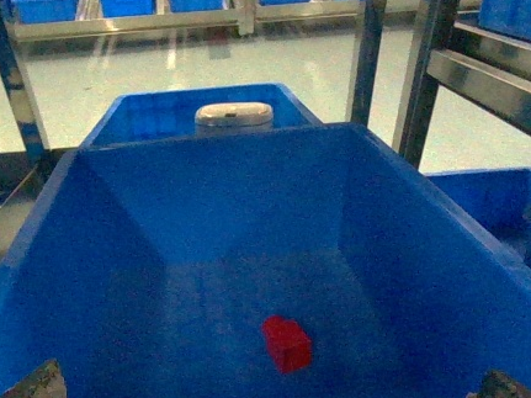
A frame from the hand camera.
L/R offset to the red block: 0.048m to the right
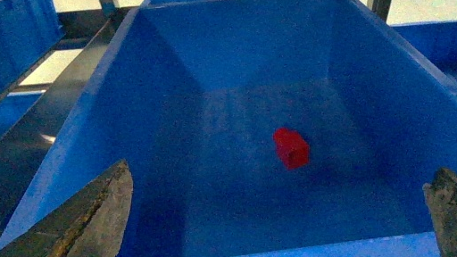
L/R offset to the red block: 0.045m to the right
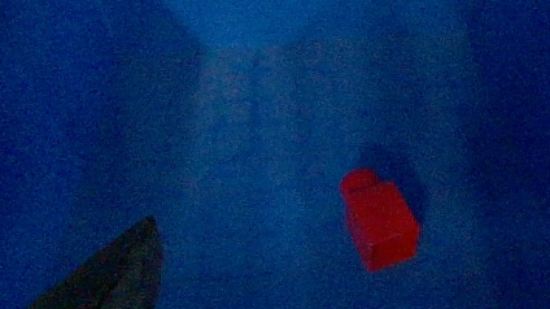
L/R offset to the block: 0.016m to the right
